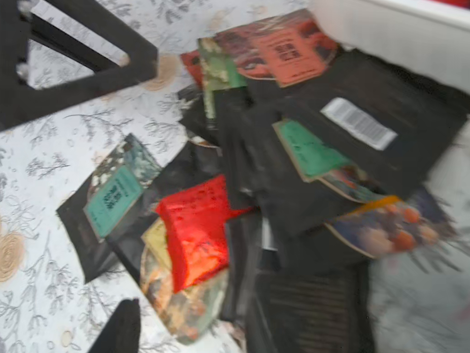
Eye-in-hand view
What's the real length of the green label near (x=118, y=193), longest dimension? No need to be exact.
about 5 centimeters
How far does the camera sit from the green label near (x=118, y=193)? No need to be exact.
about 24 centimeters
